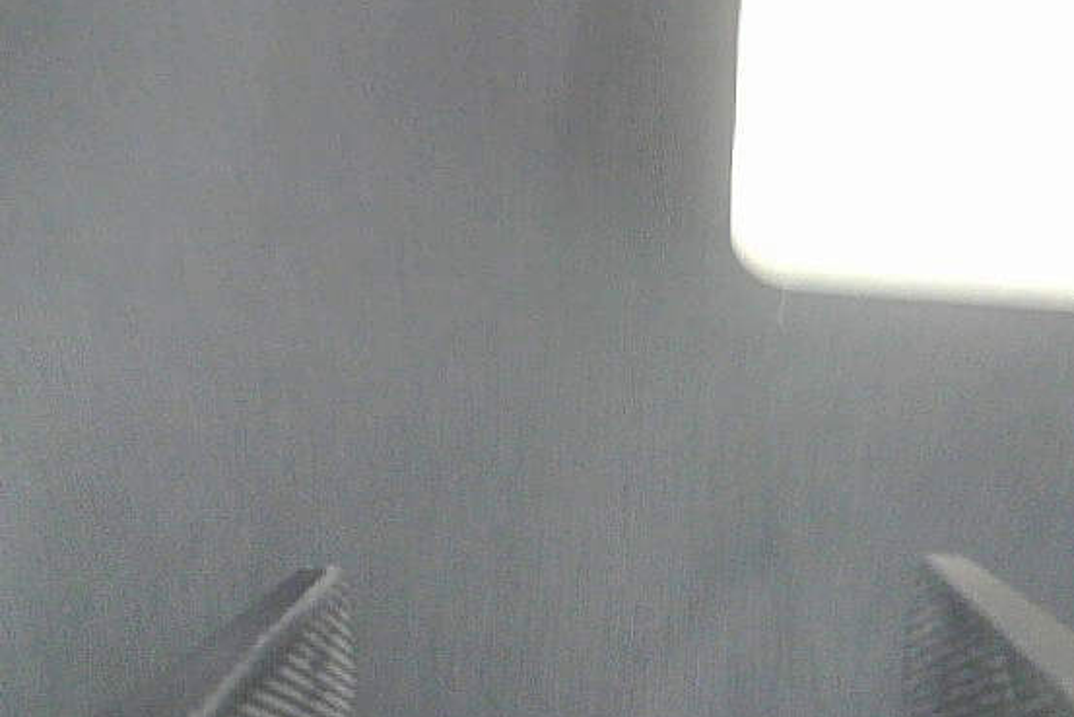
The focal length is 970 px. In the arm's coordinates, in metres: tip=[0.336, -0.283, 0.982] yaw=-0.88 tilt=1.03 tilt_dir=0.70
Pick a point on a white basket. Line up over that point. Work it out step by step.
White basket: at (972, 123)
Going straight down, the gripper lands: below the picture
Gap right in the picture ~ 0.129 m
Gap up in the picture ~ 0.236 m
Picture right, in the arm's axes = (cos(yaw), sin(yaw)) = (cos(-0.88), sin(-0.88)) = (0.637, -0.771)
Picture up, in the arm's axes = (-sin(yaw), cos(yaw)) = (0.771, 0.637)
Move = gap right * picture right + gap up * picture up = 0.129 * (0.637, -0.771) + 0.236 * (0.771, 0.637) = (0.264, 0.051) m
Target = tip + move = (0.336, -0.283) + (0.264, 0.051) = (0.600, -0.232) m
Length of the move = sqrt(0.264**2 + 0.051**2) = 0.269 m
Already lined up (within 0.02 m)? 0.269 >= 0.02, so no
